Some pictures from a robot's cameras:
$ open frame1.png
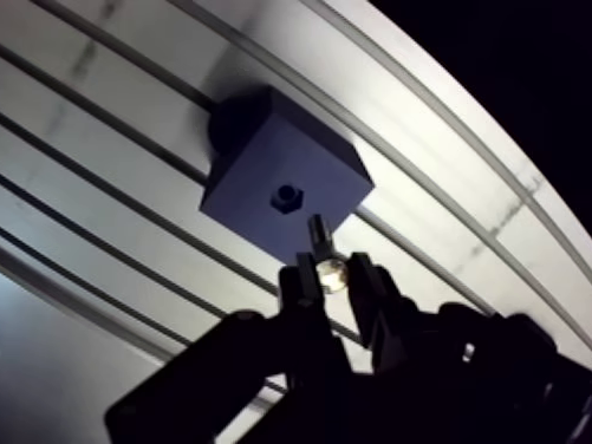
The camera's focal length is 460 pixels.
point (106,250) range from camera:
35.7 centimetres
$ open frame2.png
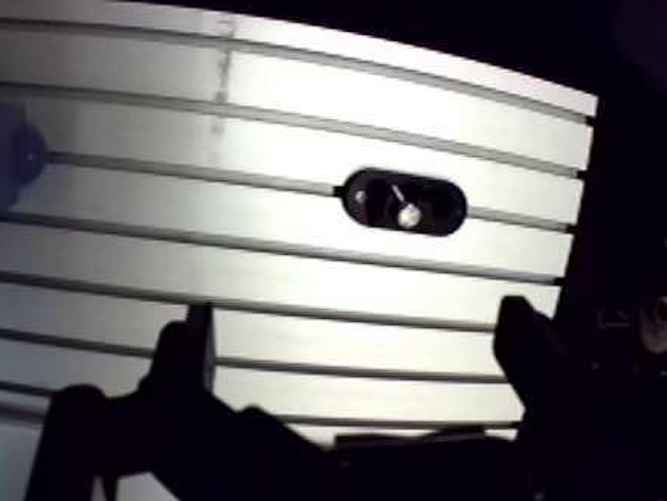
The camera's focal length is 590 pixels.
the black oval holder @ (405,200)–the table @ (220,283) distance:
15.6 centimetres
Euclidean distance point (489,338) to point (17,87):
45.1 centimetres
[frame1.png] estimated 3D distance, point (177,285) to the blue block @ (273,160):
17.5 centimetres
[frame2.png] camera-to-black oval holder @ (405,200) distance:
43.8 centimetres
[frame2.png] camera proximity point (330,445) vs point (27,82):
point (27,82)
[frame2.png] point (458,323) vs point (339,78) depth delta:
7.7 centimetres
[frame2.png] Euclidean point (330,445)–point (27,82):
40.0 centimetres
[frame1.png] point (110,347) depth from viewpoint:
39.5 centimetres
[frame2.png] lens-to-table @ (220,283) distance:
45.3 centimetres
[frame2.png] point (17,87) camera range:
38.5 centimetres
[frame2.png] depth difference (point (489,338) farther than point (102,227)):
9.1 centimetres
